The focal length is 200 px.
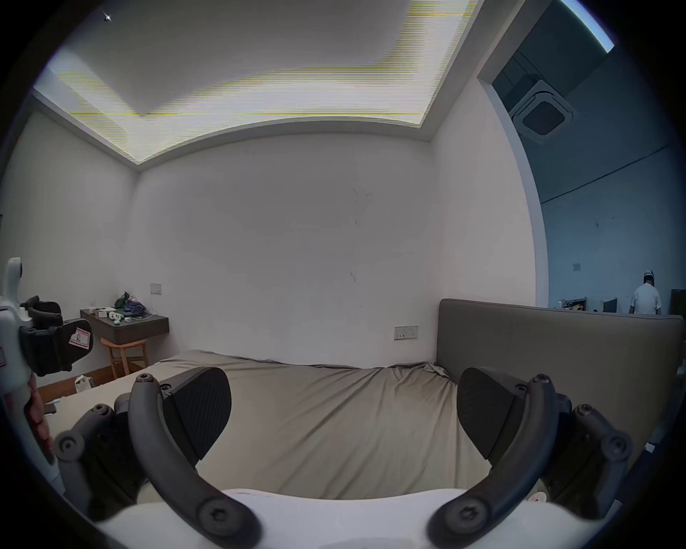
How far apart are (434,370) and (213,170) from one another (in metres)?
2.384

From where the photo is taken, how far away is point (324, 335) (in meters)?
1.371

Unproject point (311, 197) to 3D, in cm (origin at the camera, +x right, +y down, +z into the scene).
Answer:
(-23.2, -57.3, 141.7)

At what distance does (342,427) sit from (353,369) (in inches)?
25.16

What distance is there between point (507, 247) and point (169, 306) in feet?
7.947

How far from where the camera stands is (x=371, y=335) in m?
1.377

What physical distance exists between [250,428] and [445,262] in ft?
5.031

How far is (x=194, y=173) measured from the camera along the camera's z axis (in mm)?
1415

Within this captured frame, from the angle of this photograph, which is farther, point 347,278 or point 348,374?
point 347,278

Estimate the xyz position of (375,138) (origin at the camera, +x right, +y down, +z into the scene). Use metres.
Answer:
(0.276, -1.149, 1.453)

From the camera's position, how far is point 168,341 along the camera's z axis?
1.339m

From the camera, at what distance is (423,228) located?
141.8cm

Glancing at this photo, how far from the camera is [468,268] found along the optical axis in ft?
3.572

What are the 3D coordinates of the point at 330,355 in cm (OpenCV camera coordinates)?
(-8.9, 57.2, 136.5)

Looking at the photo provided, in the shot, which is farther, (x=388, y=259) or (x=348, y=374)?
(x=388, y=259)

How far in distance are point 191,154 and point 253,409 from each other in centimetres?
223.3

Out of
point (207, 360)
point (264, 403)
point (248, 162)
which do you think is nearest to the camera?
point (264, 403)

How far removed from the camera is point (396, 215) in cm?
142.0

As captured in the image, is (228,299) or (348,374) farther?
(228,299)

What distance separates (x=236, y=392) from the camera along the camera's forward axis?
0.864 m

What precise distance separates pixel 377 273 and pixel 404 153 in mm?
1038

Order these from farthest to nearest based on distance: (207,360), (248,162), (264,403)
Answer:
(248,162)
(207,360)
(264,403)

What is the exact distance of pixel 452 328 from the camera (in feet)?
3.767
